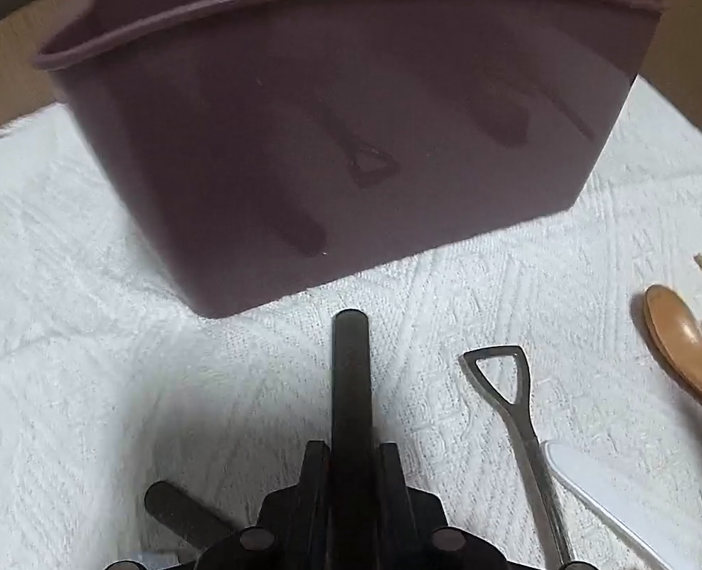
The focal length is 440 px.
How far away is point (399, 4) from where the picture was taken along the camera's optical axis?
0.083 meters

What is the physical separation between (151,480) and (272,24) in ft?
0.427

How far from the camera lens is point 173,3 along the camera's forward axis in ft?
0.389

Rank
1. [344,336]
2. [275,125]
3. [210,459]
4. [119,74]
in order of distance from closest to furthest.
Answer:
[119,74]
[275,125]
[210,459]
[344,336]

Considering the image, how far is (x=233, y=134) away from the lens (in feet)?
0.319

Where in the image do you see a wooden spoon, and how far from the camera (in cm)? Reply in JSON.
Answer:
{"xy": [689, 356], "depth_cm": 13.3}

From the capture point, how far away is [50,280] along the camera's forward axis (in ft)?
0.530

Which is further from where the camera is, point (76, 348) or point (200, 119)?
point (76, 348)

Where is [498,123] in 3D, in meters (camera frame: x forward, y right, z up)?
(0.125, 0.045, 0.051)

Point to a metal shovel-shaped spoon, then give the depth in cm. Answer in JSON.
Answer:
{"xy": [518, 427], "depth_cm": 12.5}

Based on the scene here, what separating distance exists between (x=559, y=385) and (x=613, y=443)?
29 mm

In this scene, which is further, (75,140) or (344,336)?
(75,140)

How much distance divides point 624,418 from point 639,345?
33 mm

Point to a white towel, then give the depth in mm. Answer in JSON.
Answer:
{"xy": [28, 320], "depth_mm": 150}

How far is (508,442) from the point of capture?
12.5 cm

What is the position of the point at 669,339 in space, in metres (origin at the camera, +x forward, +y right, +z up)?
(0.136, 0.123, -0.017)

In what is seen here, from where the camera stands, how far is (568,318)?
150 mm

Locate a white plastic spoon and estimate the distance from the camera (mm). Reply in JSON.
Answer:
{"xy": [632, 534], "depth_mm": 104}

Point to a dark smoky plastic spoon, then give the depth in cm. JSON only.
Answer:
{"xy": [351, 370], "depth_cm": 13.6}

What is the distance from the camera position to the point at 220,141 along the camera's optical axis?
0.320 feet

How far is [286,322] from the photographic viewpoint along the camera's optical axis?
149mm

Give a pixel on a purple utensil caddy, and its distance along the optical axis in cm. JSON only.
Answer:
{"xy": [348, 143], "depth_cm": 11.3}

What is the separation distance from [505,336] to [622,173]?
13.2cm
